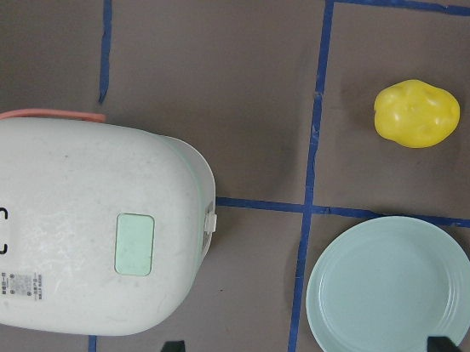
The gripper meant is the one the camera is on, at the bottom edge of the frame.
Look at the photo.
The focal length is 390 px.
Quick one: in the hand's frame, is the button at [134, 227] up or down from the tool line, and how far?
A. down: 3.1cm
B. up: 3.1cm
B.
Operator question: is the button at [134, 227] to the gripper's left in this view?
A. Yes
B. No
A.
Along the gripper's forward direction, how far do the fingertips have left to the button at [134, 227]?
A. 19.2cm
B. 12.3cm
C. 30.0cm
B.
